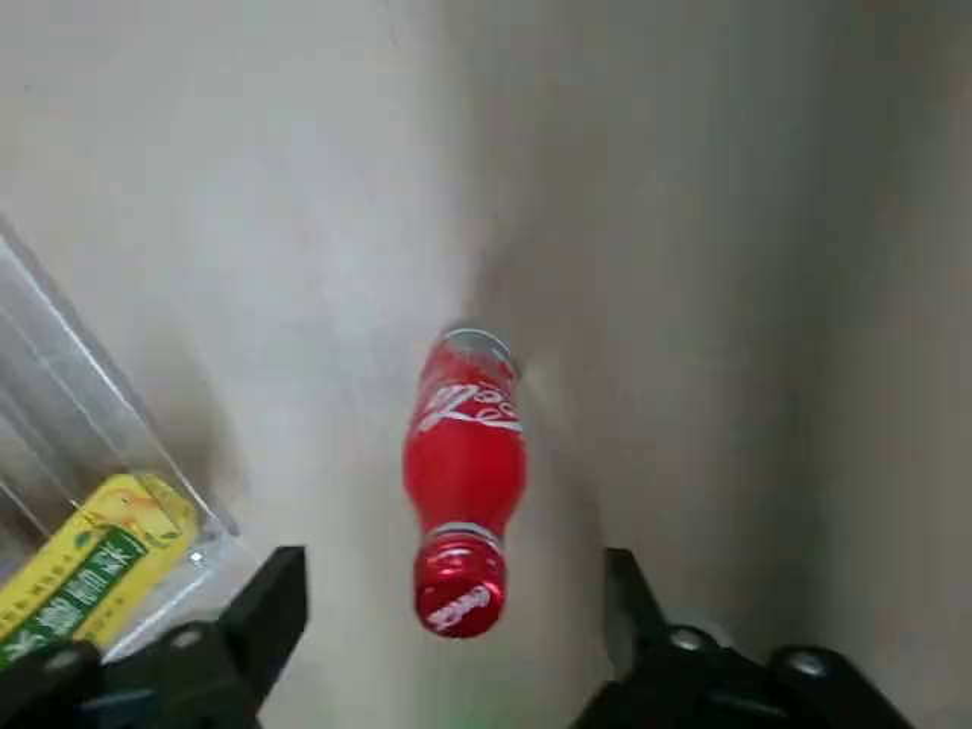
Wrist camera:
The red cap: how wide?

0.027 metres

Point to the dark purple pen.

Dark purple pen not found

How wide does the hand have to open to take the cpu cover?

No cpu cover in view

